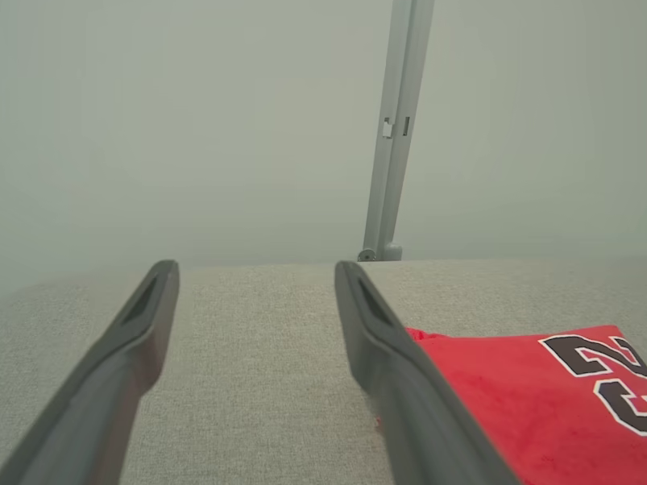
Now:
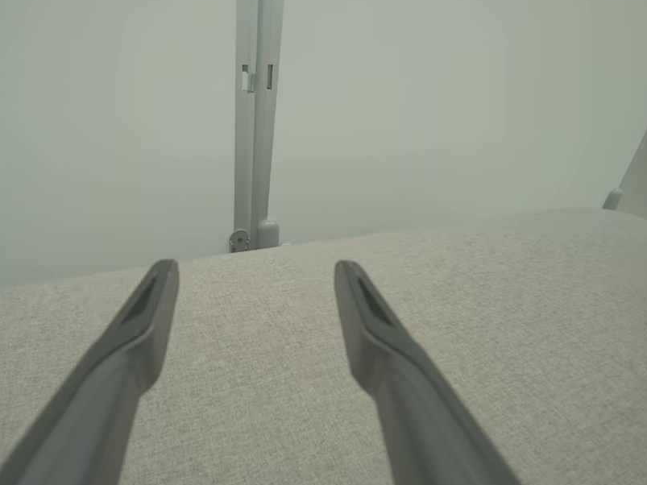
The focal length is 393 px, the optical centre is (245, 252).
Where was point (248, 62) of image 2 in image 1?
[390, 115]
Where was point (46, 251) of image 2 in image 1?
[218, 251]
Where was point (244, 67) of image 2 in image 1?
[386, 119]
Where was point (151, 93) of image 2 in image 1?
[310, 139]
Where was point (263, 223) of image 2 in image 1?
[389, 245]
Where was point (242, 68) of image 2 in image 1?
[385, 120]
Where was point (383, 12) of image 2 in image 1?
[513, 73]
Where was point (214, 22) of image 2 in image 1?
[365, 86]
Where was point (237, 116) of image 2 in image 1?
[375, 157]
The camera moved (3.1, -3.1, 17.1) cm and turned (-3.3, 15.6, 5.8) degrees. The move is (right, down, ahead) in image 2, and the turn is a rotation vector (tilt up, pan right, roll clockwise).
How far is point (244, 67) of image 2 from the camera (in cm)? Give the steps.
Same point in image 1: (386, 119)
Lens distortion: small
Corrected for the turn = (386, 119) rotated by (3.3, -15.6, -5.8) degrees = (261, 93)
Parallax in y = 93 - 67 = 26 px
Pixels from centre = 93 - 252 = -159 px
Depth = (focal length × move down - pixels from centre × move ahead) / parallax = (393 × (-3.1) - (-159) × 17.1) / 26 = (-1218.3 - (-2718.9)) / 26 = 1500.6 / 26 = 57.7 cm
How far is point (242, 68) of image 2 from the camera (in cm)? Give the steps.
Same point in image 1: (385, 120)
Lens distortion: small
Corrected for the turn = (385, 120) rotated by (3.3, -15.6, -5.8) degrees = (260, 94)
Parallax in y = 94 - 68 = 26 px
Pixels from centre = 94 - 252 = -158 px
Depth = (focal length × move down - pixels from centre × move ahead) / parallax = (393 × (-3.1) - (-158) × 17.1) / 26 = (-1218.3 - (-2701.8)) / 26 = 1483.5 / 26 = 57.1 cm
